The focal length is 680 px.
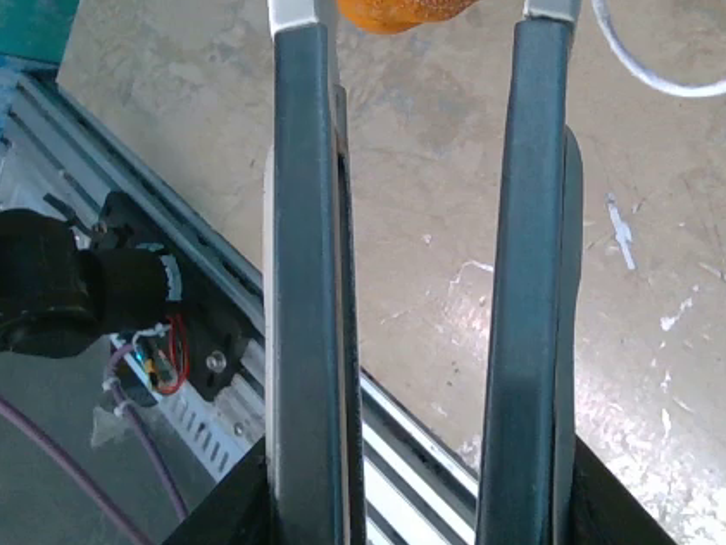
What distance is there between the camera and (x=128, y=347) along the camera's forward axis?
55.7 cm

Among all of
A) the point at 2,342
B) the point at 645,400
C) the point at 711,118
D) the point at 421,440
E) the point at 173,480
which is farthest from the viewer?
the point at 173,480

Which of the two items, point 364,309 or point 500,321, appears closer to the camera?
point 500,321

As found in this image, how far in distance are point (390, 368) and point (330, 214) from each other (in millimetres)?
329

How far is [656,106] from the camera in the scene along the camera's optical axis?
0.299 meters

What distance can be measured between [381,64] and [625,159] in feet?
0.527

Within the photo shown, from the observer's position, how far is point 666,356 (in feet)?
0.988

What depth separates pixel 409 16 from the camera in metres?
0.135

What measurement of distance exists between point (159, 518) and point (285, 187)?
52.5 centimetres

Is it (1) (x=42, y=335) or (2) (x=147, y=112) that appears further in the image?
(2) (x=147, y=112)

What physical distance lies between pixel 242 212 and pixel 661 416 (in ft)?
0.996

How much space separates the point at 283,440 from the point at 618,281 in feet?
0.888

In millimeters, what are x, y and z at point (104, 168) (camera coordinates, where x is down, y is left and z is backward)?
(-91, 223, -595)

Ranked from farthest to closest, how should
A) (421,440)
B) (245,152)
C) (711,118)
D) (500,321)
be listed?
(245,152)
(421,440)
(711,118)
(500,321)

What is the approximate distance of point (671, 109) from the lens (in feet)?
0.965

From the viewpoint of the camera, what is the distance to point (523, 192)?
78 mm

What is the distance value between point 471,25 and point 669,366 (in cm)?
20.4

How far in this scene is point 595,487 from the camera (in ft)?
0.240

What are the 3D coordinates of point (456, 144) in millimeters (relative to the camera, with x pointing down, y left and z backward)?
(-71, -52, -368)

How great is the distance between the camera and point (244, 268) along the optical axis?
48.7 cm

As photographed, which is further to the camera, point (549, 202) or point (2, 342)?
point (2, 342)

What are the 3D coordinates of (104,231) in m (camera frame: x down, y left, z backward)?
(-0.034, 0.213, -0.573)

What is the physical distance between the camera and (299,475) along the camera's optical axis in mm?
75
